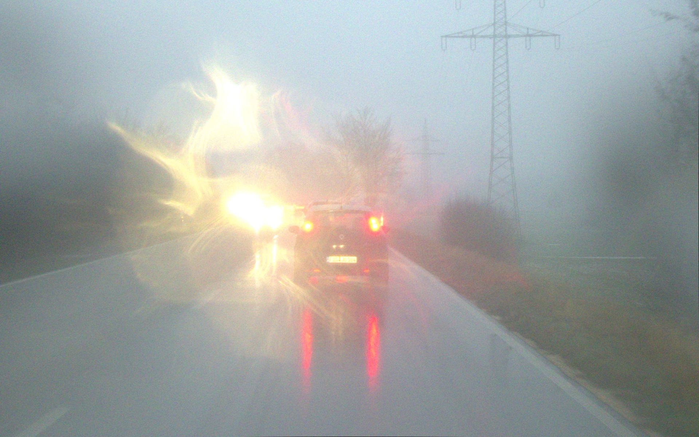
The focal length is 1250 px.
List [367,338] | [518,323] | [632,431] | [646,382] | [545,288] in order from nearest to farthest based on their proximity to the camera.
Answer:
[632,431], [646,382], [518,323], [545,288], [367,338]

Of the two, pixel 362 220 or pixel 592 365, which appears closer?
pixel 592 365

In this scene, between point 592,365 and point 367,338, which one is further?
point 367,338

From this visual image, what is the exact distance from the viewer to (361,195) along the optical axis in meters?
20.9

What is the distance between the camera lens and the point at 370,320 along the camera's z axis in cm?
2076

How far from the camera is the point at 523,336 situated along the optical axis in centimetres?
1417

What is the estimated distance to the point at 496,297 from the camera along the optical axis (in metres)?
19.0

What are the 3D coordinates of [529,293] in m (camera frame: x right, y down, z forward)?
(2.80, 1.20, 19.12)

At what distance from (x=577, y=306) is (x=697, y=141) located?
6.87 metres

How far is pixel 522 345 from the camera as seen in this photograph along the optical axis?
44.9 ft

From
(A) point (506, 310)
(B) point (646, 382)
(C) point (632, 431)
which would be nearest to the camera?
(C) point (632, 431)

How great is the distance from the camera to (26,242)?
41.1 metres

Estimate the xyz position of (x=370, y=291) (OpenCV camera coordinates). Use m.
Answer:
(0.39, 1.27, 20.69)

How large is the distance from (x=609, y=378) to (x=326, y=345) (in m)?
10.5

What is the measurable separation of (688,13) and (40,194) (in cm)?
2862

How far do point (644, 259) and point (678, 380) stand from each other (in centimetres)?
112

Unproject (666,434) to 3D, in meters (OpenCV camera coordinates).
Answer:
(2.12, 1.45, 8.28)

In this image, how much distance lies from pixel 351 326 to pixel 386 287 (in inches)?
34.4

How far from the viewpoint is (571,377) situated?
10.8m

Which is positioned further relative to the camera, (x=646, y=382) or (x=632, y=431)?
(x=646, y=382)

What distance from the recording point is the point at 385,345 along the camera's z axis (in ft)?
68.2

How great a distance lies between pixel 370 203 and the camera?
68.7ft

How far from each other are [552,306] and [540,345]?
12.8 ft
